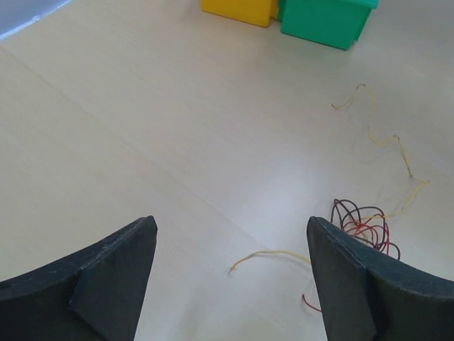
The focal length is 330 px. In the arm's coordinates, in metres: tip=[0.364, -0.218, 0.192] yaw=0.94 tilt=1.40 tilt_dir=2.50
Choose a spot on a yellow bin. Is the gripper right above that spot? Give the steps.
Yellow bin: at (250, 1)
Where the gripper would land: (224, 298)
Error right in the picture: about 0.024 m
Error up in the picture: about 0.376 m
Picture right, in the arm's axes = (cos(yaw), sin(yaw)) = (cos(0.94), sin(0.94)) = (0.590, 0.808)
Picture up, in the arm's axes = (-sin(yaw), cos(yaw)) = (-0.808, 0.590)
Move = error right * picture right + error up * picture up = 0.024 * (0.590, 0.808) + 0.376 * (-0.808, 0.590) = (-0.290, 0.241) m
New position = tip + move = (0.364, -0.218) + (-0.290, 0.241) = (0.074, 0.023) m
Length of the move = sqrt((-0.290)^2 + 0.241^2) = 0.377 m
Lined up (within 0.02 m)? 0.377 >= 0.02, so no
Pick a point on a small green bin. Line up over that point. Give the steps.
Small green bin: at (323, 13)
Where the gripper would land: (224, 298)
Error right in the picture: about 0.118 m
Error up in the picture: about 0.346 m
Picture right, in the arm's axes = (cos(yaw), sin(yaw)) = (cos(0.94), sin(0.94)) = (0.590, 0.808)
Picture up, in the arm's axes = (-sin(yaw), cos(yaw)) = (-0.808, 0.590)
Move = error right * picture right + error up * picture up = 0.118 * (0.590, 0.808) + 0.346 * (-0.808, 0.590) = (-0.210, 0.299) m
New position = tip + move = (0.364, -0.218) + (-0.210, 0.299) = (0.154, 0.081) m
Length of the move = sqrt((-0.210)^2 + 0.299^2) = 0.365 m
Lined up before the move (within 0.02 m)? 0.365 >= 0.02, so no
